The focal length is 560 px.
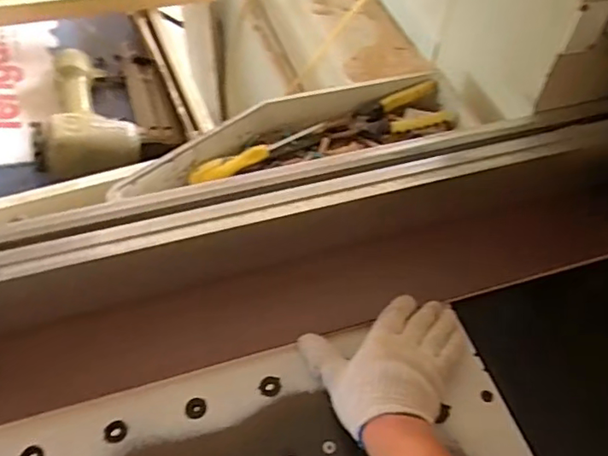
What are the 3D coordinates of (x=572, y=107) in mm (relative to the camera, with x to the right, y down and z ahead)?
(351, -158, 730)

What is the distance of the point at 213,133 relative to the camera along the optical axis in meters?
0.74

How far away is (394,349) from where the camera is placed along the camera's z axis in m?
0.55

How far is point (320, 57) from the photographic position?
1.02 m

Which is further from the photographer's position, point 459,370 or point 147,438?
point 459,370

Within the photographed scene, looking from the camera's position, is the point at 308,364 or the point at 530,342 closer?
the point at 308,364

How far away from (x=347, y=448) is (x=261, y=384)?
10.8 cm

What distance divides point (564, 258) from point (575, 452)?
25.4 cm

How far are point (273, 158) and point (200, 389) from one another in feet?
1.09

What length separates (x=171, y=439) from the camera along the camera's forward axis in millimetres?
550

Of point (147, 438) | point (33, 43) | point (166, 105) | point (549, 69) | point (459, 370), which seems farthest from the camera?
point (33, 43)

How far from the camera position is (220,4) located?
1.43 metres

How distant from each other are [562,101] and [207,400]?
1.873 feet

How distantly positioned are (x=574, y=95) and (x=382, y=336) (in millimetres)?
417

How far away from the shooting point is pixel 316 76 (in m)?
1.02

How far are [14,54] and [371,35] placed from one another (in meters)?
0.64

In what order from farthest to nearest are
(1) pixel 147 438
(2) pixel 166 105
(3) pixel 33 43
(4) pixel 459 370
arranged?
1. (3) pixel 33 43
2. (2) pixel 166 105
3. (4) pixel 459 370
4. (1) pixel 147 438

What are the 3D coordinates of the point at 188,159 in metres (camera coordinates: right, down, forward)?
(-0.147, -0.087, 0.719)

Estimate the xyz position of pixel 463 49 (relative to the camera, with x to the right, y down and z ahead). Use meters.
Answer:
(0.244, -0.272, 0.856)

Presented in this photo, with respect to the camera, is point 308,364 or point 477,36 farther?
point 477,36

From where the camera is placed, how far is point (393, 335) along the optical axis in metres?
0.58

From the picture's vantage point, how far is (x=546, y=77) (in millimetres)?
686

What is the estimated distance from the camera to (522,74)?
2.417 feet
